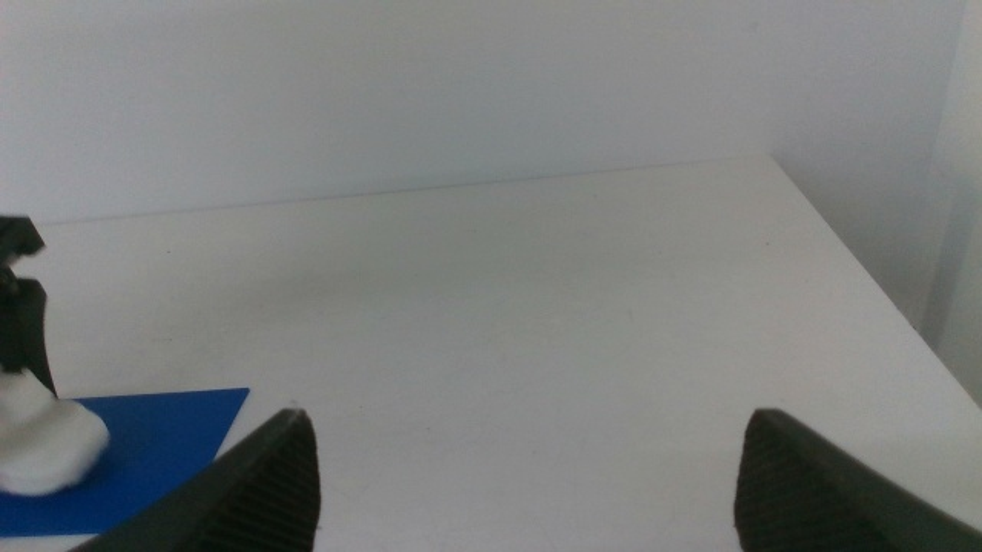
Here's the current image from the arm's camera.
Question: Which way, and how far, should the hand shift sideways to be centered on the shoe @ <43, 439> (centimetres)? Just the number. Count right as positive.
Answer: -22.2

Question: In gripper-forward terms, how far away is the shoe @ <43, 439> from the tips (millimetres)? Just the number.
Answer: 186

